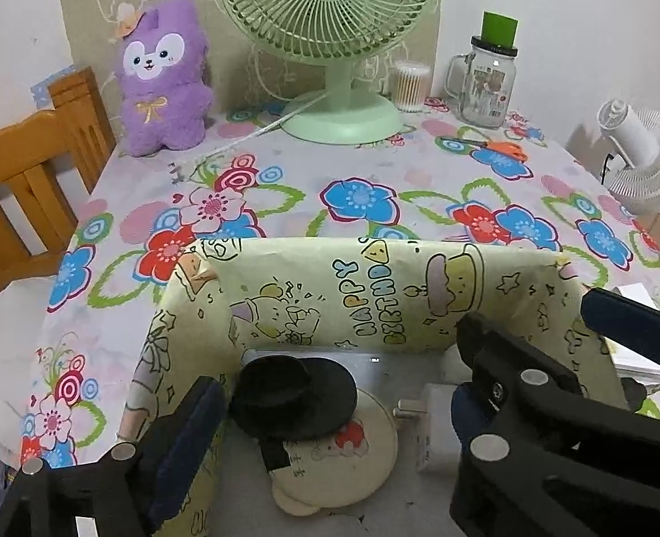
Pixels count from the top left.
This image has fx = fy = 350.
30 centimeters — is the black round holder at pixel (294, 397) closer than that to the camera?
yep

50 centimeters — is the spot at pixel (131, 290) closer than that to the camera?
yep

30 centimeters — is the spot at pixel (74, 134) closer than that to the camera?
nope

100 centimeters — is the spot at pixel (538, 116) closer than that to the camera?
yep

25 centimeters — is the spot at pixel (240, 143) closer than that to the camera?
nope

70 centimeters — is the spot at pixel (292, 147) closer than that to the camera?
yep

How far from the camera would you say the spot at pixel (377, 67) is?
51.1 centimeters

